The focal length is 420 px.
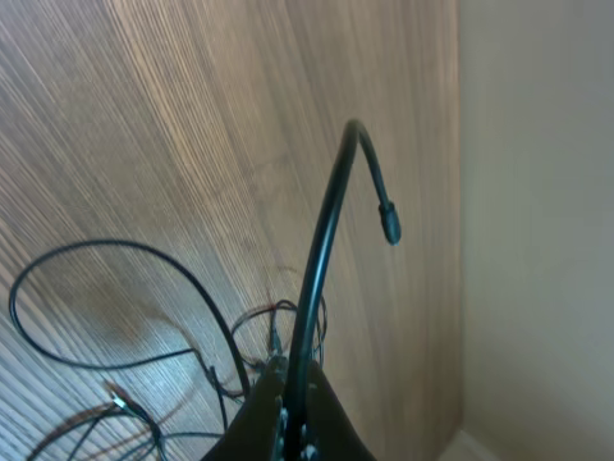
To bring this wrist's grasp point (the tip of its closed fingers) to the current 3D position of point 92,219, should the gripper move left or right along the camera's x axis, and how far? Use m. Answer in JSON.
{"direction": "left", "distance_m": 0.149}

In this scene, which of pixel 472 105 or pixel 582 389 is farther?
pixel 582 389

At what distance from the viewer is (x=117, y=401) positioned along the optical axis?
354 mm

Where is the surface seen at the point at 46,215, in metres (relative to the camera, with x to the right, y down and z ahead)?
(-0.173, -0.010, 0.270)

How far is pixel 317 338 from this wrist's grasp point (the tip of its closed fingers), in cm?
43.5

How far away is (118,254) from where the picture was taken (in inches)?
12.27

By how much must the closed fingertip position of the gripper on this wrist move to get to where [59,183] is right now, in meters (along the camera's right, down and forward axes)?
(-0.160, -0.065, 0.173)

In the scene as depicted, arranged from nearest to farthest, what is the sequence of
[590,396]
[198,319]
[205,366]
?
[198,319]
[205,366]
[590,396]

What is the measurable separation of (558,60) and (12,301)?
1.793 ft

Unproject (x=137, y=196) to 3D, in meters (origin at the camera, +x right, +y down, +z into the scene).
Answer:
(-0.127, -0.025, 0.307)

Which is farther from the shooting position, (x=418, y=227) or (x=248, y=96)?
(x=418, y=227)

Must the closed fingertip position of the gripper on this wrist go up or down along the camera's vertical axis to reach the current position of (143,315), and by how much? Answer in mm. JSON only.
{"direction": "down", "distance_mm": 37}

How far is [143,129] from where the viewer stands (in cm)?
29.4

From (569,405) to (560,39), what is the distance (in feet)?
2.010

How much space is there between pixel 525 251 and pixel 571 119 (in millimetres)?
215

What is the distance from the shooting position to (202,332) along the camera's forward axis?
39.2 cm

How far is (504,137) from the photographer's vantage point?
0.537 metres

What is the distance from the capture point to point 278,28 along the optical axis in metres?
0.339

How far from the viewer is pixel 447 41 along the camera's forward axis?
1.616 ft

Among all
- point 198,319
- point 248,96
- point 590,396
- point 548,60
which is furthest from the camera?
point 590,396

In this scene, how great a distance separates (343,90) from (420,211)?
0.774ft

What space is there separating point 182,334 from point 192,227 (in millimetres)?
104

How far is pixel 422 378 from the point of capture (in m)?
0.780

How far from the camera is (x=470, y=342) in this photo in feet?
2.741

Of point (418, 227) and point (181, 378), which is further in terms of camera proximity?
point (418, 227)

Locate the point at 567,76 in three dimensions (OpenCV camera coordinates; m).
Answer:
(0.277, -0.164, 0.445)

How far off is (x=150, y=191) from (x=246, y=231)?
0.102m
